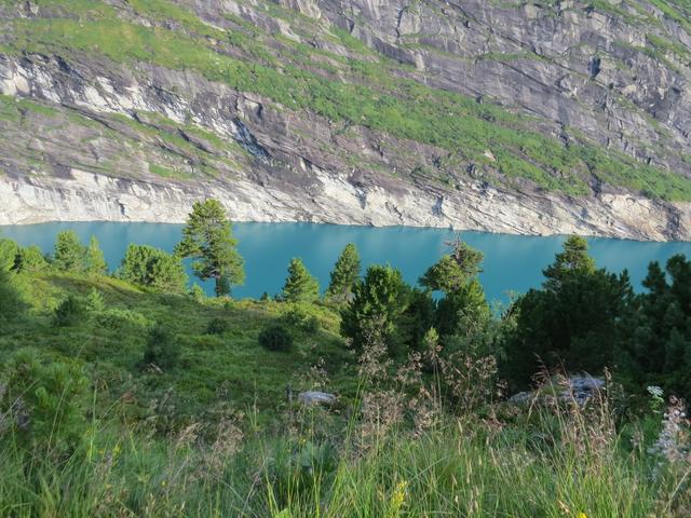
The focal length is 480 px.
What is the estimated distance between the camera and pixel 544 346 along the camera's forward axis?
12602mm

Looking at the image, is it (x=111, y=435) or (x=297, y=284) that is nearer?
(x=111, y=435)

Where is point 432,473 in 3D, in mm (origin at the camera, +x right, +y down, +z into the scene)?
(480, 1184, 2631)

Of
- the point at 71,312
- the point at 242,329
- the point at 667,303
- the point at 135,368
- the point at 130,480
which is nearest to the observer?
the point at 130,480

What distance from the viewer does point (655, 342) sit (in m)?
7.55

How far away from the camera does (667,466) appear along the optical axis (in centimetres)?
275

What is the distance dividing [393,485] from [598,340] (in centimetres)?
1094

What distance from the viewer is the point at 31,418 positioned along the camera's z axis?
9.03 ft

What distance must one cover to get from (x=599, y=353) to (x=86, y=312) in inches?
733

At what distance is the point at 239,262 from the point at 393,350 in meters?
23.9

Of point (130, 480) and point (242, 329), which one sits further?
point (242, 329)

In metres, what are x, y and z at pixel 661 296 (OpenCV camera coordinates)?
(5.24, 0.62, 7.89)

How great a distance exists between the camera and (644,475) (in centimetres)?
289

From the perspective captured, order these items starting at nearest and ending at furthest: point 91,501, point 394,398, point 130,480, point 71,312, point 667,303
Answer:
point 91,501, point 130,480, point 394,398, point 667,303, point 71,312

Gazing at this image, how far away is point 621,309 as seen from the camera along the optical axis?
1138 centimetres

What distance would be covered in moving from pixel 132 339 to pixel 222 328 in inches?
213

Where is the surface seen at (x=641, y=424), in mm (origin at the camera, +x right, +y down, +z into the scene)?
(3249, 1817, 5219)

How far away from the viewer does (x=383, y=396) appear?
349 centimetres

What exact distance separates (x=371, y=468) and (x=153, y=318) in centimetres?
2345

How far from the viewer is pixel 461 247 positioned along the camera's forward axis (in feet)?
141

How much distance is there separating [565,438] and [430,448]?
85 cm

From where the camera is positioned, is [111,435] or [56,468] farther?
[111,435]

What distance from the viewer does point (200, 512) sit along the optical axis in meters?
2.42
